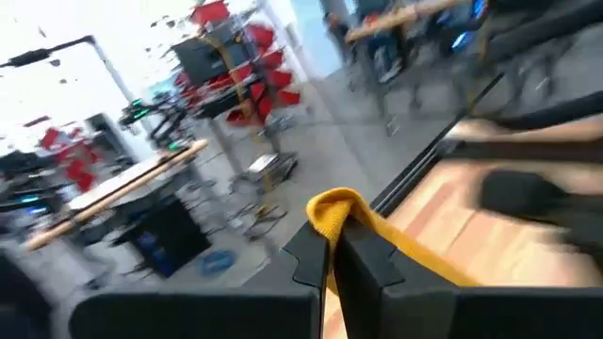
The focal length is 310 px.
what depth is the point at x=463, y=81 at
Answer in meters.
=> 2.95 meters
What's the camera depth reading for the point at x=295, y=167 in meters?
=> 3.16 meters
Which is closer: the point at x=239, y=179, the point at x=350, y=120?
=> the point at x=239, y=179
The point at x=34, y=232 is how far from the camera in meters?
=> 1.88 meters
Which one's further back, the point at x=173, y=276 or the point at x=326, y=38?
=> the point at x=326, y=38
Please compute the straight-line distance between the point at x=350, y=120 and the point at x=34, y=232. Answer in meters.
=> 3.10 meters
